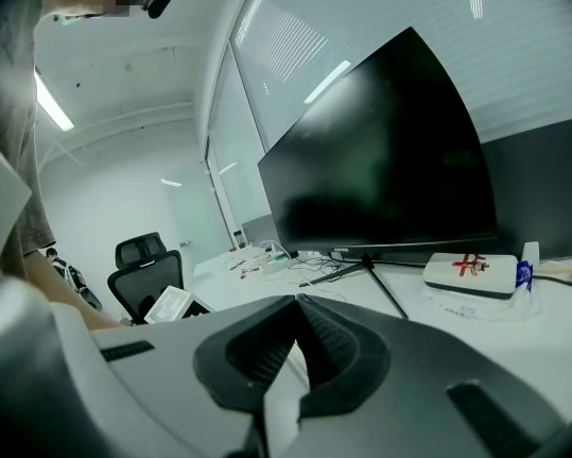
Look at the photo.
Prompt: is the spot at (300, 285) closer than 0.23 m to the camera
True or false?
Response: false

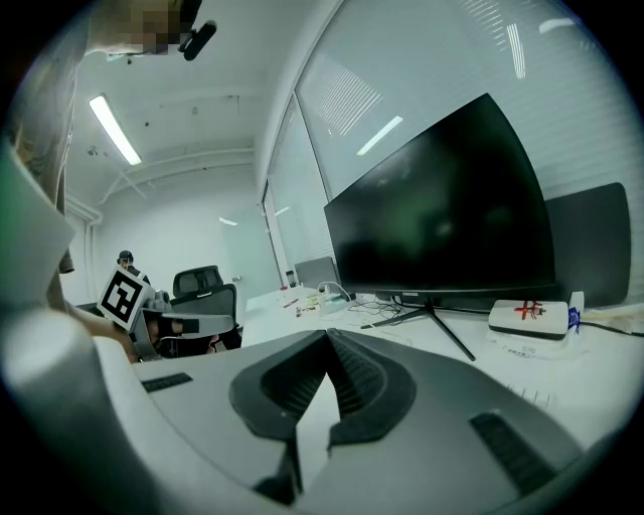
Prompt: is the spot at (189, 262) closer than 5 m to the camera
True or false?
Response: true

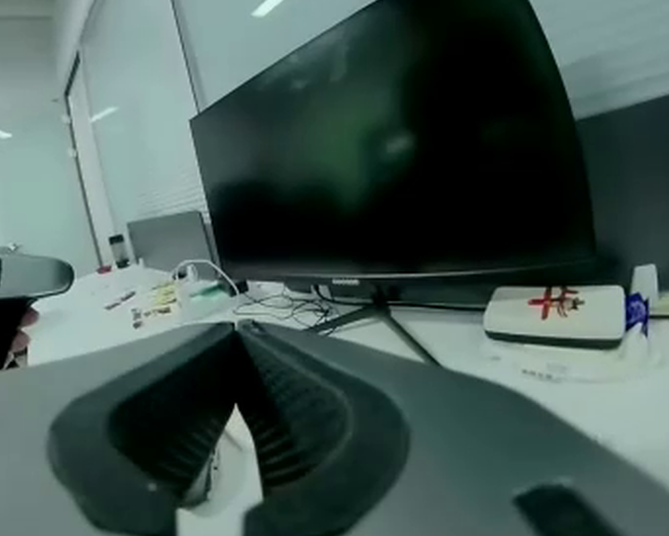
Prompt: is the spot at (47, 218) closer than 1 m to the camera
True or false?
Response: false

